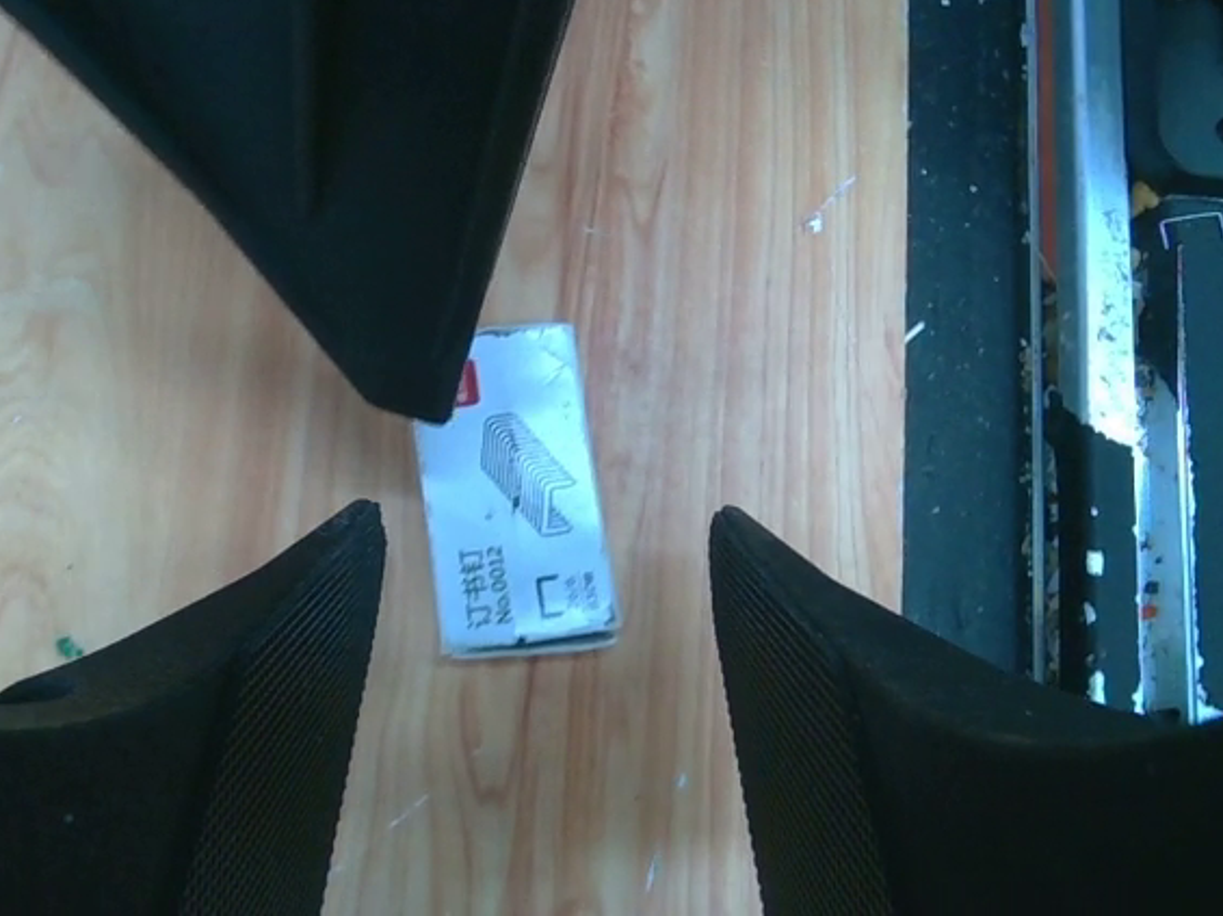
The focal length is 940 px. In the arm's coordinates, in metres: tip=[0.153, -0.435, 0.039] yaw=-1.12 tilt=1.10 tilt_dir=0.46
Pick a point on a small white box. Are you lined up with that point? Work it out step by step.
Small white box: at (522, 579)
Going straight down, the gripper lands at: (546, 530)
Offset right in the image ≈ -0.004 m
Offset up in the image ≈ -0.008 m
Image right, in the arm's axes = (cos(yaw), sin(yaw)) = (cos(-1.12), sin(-1.12)) = (0.436, -0.900)
Image up, in the arm's axes = (-sin(yaw), cos(yaw)) = (0.900, 0.436)
Move = offset right × image right + offset up × image up = -0.004 × (0.436, -0.900) + (-0.008) × (0.900, 0.436) = (-0.009, 0.000) m
Goal = tip + move = (0.153, -0.435) + (-0.009, 0.000) = (0.144, -0.435) m
Distance to move = √((-0.009)² + 0.000²) = 0.009 m
Lined up (within 0.02 m)? 0.009 < 0.02, so yes
